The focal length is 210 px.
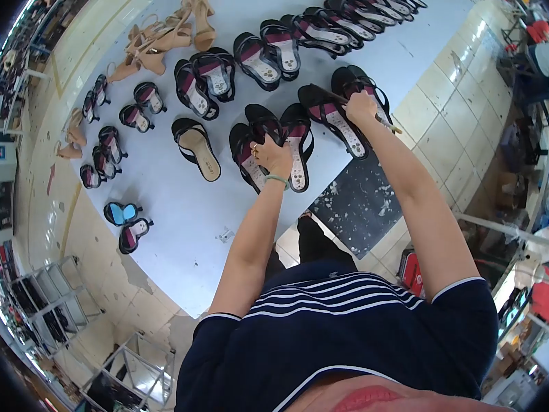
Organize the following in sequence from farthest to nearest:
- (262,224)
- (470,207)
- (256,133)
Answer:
(470,207) > (256,133) > (262,224)

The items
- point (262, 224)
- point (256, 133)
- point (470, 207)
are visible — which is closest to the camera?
point (262, 224)

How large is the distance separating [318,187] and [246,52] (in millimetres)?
468

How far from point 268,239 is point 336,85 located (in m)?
0.462

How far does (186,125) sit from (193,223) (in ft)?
1.034

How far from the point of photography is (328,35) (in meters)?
0.432

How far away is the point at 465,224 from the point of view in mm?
1250

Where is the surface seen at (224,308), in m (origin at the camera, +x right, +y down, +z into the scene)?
(-0.072, 0.147, 0.271)

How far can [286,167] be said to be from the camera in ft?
1.525

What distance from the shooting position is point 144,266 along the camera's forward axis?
2.258 feet

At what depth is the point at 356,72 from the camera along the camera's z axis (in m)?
0.528

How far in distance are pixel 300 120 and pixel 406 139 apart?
1098mm

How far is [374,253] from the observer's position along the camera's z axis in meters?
1.336

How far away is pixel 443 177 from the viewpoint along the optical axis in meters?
1.207

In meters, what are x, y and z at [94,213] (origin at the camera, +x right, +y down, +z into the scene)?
(-1.866, 0.109, 1.574)

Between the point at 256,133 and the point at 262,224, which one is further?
the point at 256,133

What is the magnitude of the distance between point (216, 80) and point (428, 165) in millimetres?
1476

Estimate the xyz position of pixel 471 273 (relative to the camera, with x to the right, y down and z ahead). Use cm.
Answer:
(24.7, 9.1, 16.8)

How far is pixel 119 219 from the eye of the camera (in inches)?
25.68

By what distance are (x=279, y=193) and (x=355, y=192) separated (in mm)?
341

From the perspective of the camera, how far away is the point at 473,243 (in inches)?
39.17
